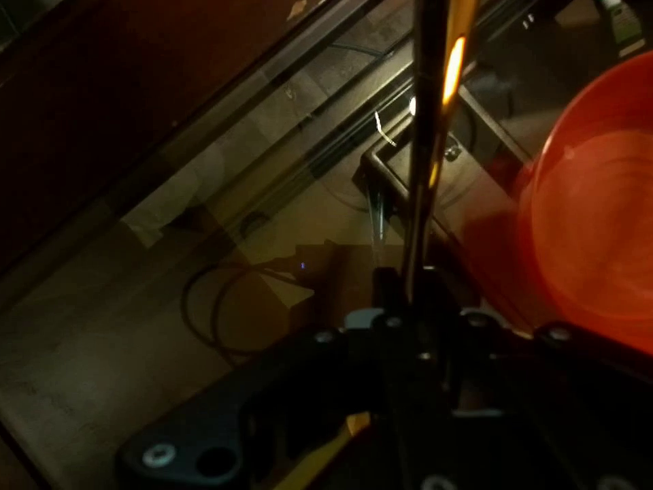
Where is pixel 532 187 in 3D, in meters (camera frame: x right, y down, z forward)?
(0.077, -0.021, 0.187)

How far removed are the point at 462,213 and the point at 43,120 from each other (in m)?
0.228

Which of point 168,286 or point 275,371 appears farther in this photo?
point 168,286

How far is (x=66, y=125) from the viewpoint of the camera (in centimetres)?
22.5

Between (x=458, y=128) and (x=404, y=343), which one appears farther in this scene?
(x=458, y=128)

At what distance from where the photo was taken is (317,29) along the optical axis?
0.751 feet

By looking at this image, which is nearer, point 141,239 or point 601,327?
point 601,327

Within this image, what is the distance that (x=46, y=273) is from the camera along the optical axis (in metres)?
0.231

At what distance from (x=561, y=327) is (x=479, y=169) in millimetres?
193

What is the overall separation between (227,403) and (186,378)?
0.747 feet

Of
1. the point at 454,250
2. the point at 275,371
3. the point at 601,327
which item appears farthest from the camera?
the point at 454,250

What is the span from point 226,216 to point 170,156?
0.082 meters

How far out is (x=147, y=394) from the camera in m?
0.304

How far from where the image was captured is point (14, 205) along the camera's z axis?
0.225 meters

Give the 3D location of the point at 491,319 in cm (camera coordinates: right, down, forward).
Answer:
(4.3, 1.9, 13.0)

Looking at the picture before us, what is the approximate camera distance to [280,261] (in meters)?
0.311

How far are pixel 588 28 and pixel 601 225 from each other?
0.159 m

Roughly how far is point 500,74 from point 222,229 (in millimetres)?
195

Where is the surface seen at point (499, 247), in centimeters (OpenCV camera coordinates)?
(10.3, 0.1, 30.0)

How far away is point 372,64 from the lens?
0.303 meters

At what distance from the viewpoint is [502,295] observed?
0.291 meters

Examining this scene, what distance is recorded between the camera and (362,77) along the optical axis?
0.995ft

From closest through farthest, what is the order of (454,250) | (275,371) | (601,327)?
(275,371)
(601,327)
(454,250)
